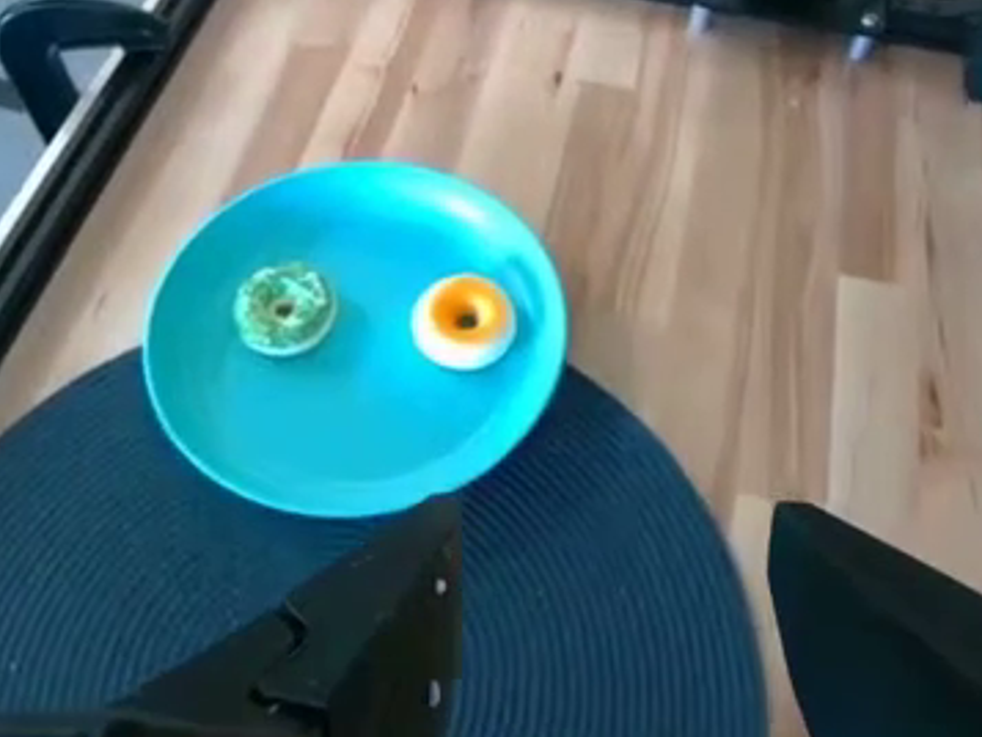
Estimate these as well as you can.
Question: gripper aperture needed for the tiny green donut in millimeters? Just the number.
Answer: 49

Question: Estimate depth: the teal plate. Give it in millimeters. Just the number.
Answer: 430

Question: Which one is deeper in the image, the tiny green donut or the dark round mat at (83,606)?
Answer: tiny green donut

